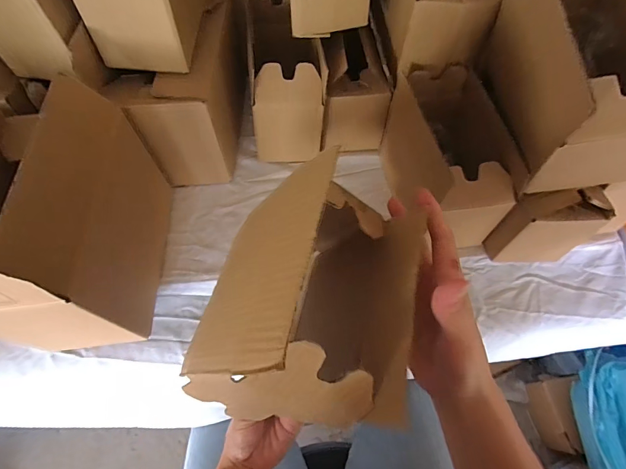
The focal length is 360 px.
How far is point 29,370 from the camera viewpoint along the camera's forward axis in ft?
1.46

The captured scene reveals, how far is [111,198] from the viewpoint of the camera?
1.246 ft

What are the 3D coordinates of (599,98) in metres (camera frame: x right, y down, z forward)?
(0.231, -0.109, 0.305)

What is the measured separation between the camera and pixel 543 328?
492 mm

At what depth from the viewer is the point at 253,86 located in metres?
0.47

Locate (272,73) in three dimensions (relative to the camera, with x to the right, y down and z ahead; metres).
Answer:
(-0.052, -0.202, 0.466)

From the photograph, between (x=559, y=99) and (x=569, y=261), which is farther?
(x=569, y=261)

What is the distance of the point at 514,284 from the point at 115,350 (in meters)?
0.54

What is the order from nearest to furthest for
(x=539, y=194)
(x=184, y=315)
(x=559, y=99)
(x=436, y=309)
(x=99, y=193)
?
(x=436, y=309) → (x=559, y=99) → (x=99, y=193) → (x=539, y=194) → (x=184, y=315)

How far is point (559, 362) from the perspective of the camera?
3.185 feet

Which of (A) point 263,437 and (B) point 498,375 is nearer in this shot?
(A) point 263,437

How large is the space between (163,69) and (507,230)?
1.526ft

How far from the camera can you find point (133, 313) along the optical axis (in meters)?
0.41

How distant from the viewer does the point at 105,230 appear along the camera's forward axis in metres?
0.37

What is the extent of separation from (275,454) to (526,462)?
227 mm

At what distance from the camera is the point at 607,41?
36.6 cm

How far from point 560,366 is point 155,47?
1147 millimetres

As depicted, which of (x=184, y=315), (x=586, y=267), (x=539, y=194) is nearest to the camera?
(x=539, y=194)

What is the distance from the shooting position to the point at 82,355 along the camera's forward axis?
0.45 meters

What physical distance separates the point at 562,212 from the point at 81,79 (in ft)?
1.80

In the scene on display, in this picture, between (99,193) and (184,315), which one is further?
(184,315)

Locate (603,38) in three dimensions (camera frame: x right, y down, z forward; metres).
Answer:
(0.282, -0.189, 0.369)

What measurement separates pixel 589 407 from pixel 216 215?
81.2cm
